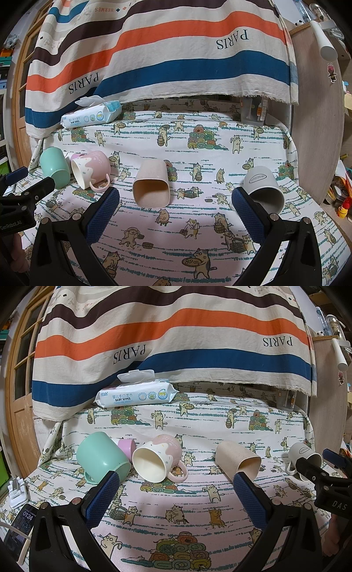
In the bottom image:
Q: Kindly provide the distance between the small lilac cup @ <126, 446> and the mint green cup @ <101, 457>.
A: Best guess: 4.0 in.
Q: camera to the small lilac cup @ <126, 446> distance pls
A: 12.4 in.
Q: i need the depth for the beige cup @ <237, 461>
A: 9.8 in or so.
Q: Between the beige cup @ <237, 461> and point <145, 437>, what's the distance?
A: 9.6 in
Q: Compared with the mint green cup @ <101, 457>, is the hanging striped cloth @ <176, 341> closer to the camera? Write 1 for yes and 0 for no.
A: 0
